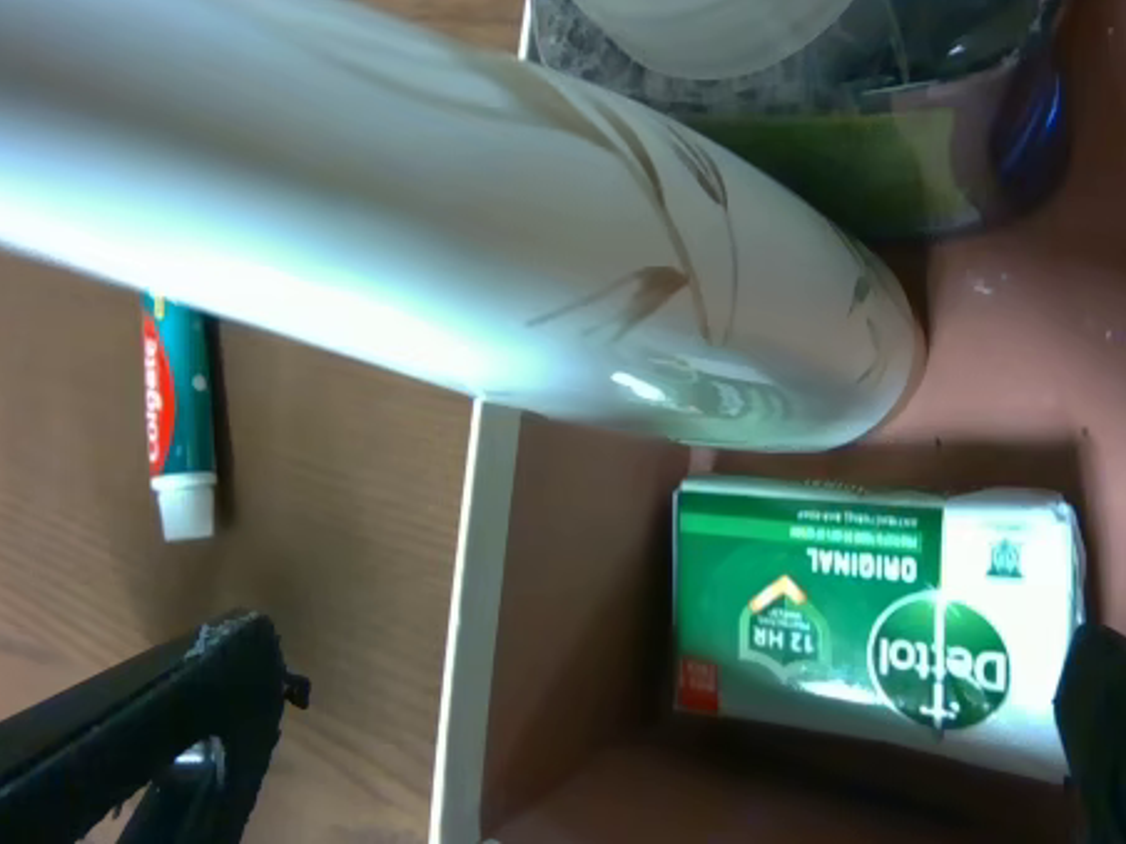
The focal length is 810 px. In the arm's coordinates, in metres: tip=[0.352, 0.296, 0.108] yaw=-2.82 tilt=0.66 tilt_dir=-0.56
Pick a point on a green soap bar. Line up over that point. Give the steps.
Green soap bar: pixel (880, 606)
Going straight down, the gripper lands at: (841, 578)
Gap right in the picture ≈ 0.008 m
Gap up in the picture ≈ -0.005 m
Picture right, in the arm's axes = (cos(yaw), sin(yaw)) = (cos(-2.82), sin(-2.82)) = (-0.949, -0.316)
Picture up, in the arm's axes = (-sin(yaw), cos(yaw)) = (0.316, -0.949)
Move = gap right × picture right + gap up × picture up = 0.008 × (-0.949, -0.316) + (-0.005) × (0.316, -0.949) = (-0.009, 0.002) m
New position = tip + move = (0.352, 0.296) + (-0.009, 0.002) = (0.343, 0.298) m
Length of the move = √((-0.009)² + 0.002²) = 0.009 m
Lined up before moving (within 0.02 m)? 0.009 < 0.02, so yes
